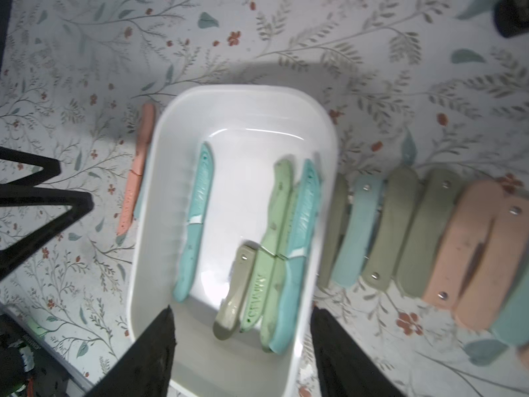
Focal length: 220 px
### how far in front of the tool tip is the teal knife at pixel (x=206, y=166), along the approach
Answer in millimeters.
177 millimeters.

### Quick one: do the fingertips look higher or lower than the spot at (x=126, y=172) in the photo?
In the photo, the fingertips appear lower than the spot at (x=126, y=172).

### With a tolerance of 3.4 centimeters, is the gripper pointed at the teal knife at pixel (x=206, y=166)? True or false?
False

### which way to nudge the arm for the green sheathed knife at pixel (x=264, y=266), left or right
Easy: right.

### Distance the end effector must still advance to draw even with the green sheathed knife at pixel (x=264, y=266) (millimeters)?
110 millimeters ahead.

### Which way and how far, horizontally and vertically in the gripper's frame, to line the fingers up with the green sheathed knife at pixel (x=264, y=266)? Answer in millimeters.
Go 16 millimeters to the right and 74 millimeters down.

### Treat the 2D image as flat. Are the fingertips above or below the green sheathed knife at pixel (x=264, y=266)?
In the 2D image, the fingertips are below the green sheathed knife at pixel (x=264, y=266).

